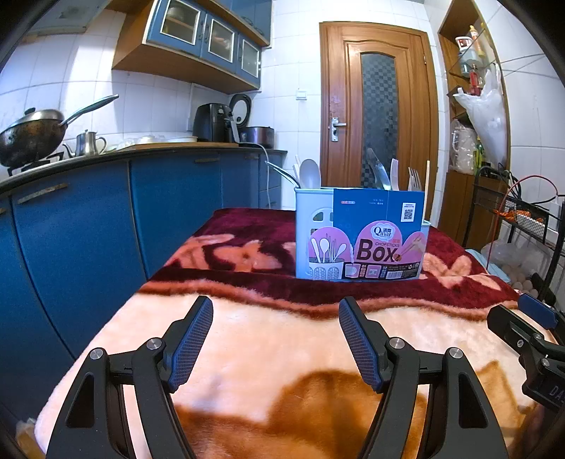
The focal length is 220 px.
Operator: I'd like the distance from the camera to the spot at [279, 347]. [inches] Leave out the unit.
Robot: 6.5
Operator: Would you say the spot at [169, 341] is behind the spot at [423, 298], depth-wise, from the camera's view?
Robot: No
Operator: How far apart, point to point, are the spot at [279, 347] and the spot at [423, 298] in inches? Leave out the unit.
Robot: 7.2
